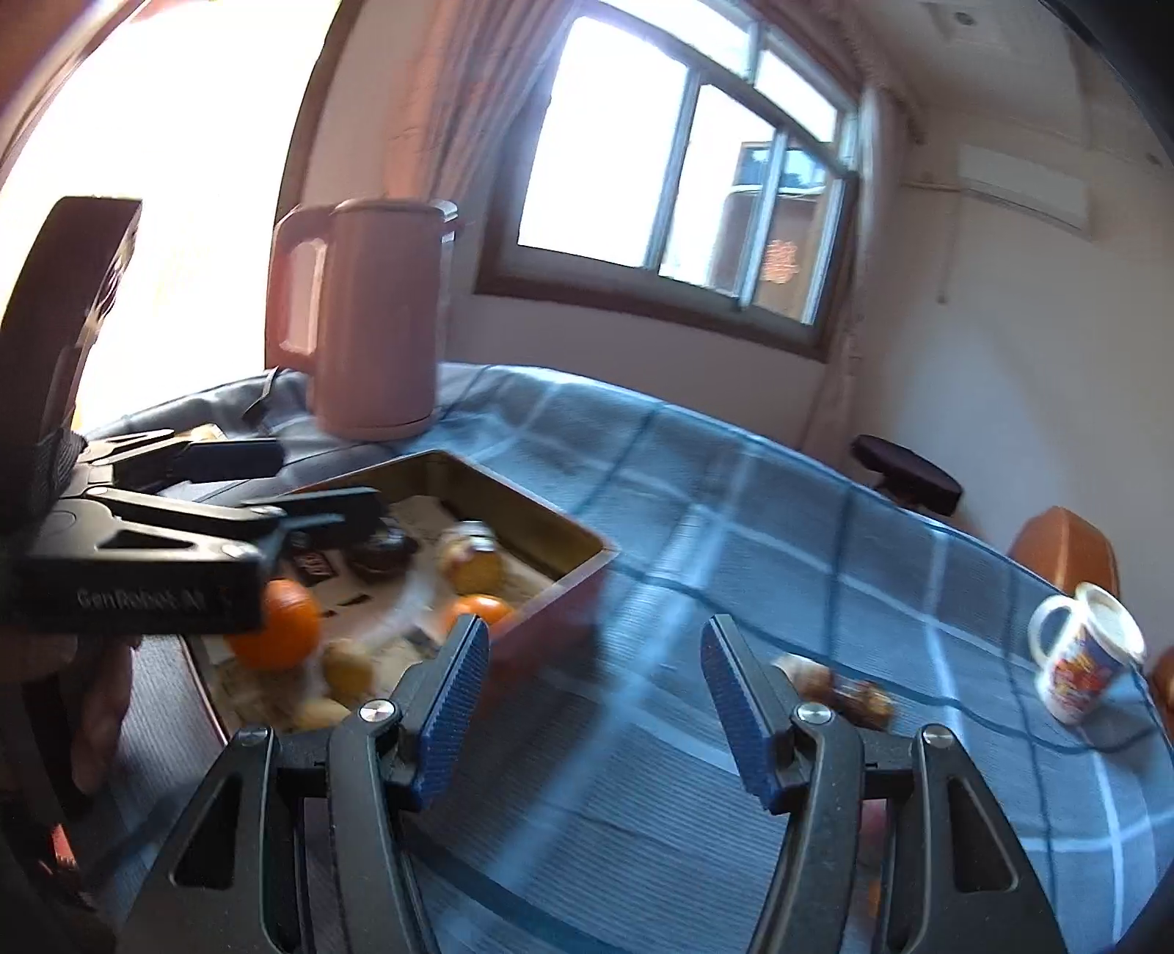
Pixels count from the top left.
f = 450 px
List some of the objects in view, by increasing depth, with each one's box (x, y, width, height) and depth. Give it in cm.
- orange fruit: [226, 578, 95, 93], 14.3 cm
- orange fruit: [441, 594, 72, 40], 19.1 cm
- pink electric kettle: [266, 199, 192, 241], 35.5 cm
- black stool: [850, 434, 113, 83], 158.7 cm

